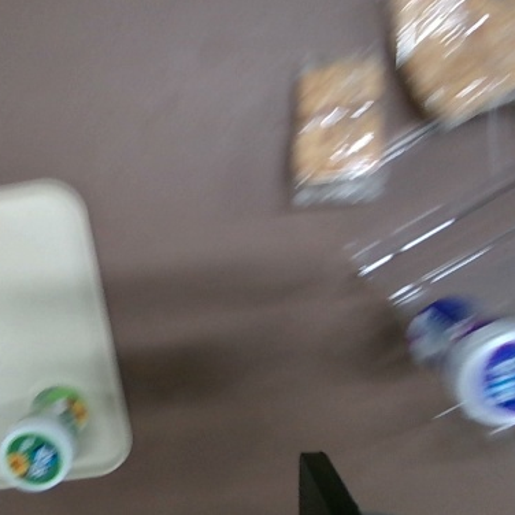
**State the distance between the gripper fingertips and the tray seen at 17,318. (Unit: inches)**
13.1

